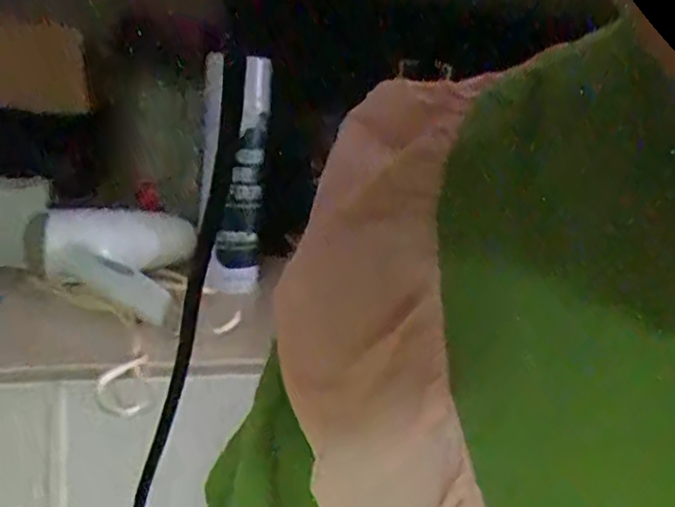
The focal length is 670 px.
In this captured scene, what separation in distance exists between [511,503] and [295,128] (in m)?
0.57

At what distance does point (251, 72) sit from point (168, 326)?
24.6 centimetres

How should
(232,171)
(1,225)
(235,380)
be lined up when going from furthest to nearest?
(1,225)
(232,171)
(235,380)

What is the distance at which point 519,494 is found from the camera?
0.527ft

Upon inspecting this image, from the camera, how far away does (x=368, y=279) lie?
6.95 inches

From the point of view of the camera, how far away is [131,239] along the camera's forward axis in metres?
0.65

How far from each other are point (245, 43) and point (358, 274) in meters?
0.47

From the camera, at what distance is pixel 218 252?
64.7 cm

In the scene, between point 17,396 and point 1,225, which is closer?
point 17,396

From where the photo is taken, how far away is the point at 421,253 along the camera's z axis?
181mm

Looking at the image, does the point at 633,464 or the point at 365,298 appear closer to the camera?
the point at 633,464

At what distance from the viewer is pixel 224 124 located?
1.958 feet

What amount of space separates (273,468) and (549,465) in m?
0.07

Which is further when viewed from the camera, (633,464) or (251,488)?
(251,488)

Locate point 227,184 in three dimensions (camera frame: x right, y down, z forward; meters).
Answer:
(-0.103, -0.065, 0.627)

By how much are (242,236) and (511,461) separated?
523 millimetres

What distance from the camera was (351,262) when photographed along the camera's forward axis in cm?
17.6

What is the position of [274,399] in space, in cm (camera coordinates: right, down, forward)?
(-1.7, 3.9, 17.6)

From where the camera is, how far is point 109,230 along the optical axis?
2.081 ft

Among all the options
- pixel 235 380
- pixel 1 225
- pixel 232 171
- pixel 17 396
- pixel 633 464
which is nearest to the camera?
pixel 633 464

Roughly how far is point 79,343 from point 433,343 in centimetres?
42.9

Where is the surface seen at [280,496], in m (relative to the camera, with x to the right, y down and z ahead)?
(-0.015, 0.064, 0.177)

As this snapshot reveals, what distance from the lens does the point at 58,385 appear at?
1.473 feet
